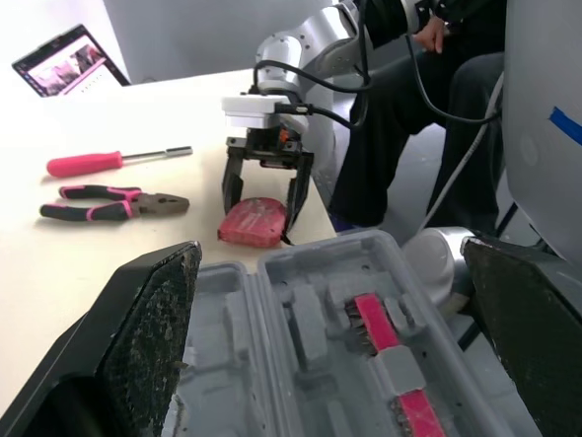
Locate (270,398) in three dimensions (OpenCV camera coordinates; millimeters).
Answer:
(-12, 109, 237)

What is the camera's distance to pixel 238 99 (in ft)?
1.039

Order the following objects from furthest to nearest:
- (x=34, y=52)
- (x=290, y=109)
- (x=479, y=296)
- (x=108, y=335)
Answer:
1. (x=34, y=52)
2. (x=290, y=109)
3. (x=479, y=296)
4. (x=108, y=335)

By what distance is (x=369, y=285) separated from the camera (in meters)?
0.299

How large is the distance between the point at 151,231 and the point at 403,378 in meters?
0.274

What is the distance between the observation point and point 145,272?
0.073 metres

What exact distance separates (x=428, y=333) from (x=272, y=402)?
11.6 cm

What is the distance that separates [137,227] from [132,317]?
36.2 centimetres

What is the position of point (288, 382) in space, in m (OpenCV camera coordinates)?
(-0.001, 0.101, 0.242)

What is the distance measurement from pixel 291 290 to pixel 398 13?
279 mm

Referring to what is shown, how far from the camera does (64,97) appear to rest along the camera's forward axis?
0.688 metres

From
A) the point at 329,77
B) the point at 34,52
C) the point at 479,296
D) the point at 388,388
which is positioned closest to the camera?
the point at 479,296

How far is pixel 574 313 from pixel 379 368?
0.668 ft

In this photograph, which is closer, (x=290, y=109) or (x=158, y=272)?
(x=158, y=272)

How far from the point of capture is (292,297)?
0.965 ft

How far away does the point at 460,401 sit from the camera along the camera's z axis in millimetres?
235

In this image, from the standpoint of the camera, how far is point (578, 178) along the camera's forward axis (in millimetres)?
208

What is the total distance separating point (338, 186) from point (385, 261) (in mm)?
639

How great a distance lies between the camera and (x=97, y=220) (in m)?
0.414

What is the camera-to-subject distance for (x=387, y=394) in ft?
0.787

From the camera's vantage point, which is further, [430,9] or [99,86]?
[99,86]

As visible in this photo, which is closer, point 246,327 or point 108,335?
point 108,335

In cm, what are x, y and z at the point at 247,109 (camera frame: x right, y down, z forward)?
(-3.6, -9.0, 31.8)
